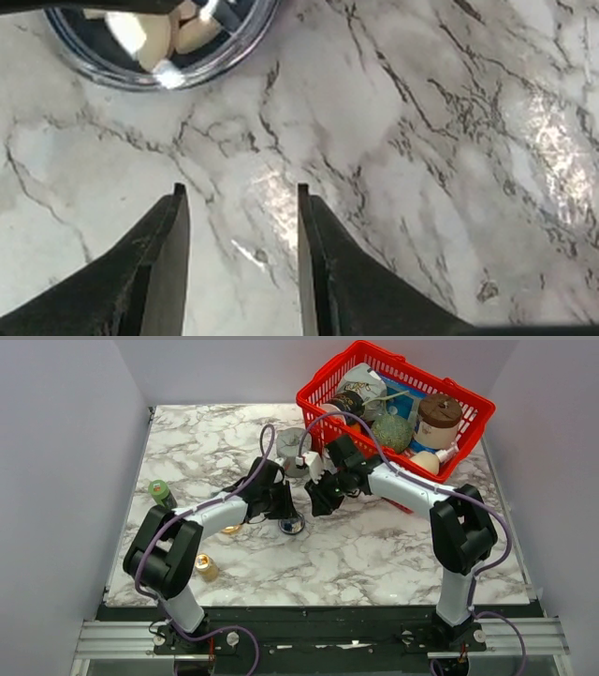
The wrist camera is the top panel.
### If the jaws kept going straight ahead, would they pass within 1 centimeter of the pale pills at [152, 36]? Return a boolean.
false

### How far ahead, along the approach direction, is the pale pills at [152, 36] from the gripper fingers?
63 millimeters

